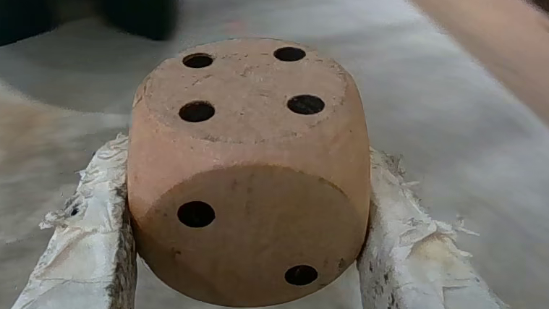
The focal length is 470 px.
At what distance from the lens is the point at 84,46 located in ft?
4.074

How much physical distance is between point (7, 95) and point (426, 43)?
42.86 inches

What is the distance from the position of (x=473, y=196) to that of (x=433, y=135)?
6.63 inches

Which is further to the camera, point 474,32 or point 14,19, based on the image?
point 474,32

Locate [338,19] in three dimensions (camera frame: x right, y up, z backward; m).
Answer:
(0.173, 0.375, -1.383)

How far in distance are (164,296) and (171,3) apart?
74.1 centimetres

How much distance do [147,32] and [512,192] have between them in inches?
37.16

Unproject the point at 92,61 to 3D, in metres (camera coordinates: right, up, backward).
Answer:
(-0.483, 0.248, -1.203)

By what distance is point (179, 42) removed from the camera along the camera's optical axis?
4.131 feet

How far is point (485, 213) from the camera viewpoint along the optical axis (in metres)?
0.951

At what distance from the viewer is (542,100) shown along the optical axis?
1.199 metres

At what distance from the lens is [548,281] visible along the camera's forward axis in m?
0.866

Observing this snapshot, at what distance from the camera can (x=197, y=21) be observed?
1.346 metres

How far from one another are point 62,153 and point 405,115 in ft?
2.533

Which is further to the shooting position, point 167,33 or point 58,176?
point 167,33

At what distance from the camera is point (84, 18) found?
1.332 metres

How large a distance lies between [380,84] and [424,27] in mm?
301

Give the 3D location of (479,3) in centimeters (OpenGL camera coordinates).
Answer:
(58.4, 43.2, -148.5)

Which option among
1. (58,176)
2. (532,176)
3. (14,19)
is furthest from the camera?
(14,19)

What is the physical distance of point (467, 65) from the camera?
1.270 metres

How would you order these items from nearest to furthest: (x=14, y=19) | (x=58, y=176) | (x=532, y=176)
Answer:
(x=58, y=176), (x=532, y=176), (x=14, y=19)

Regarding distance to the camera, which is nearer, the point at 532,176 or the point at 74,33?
the point at 532,176

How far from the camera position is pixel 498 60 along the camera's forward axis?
129.8 centimetres
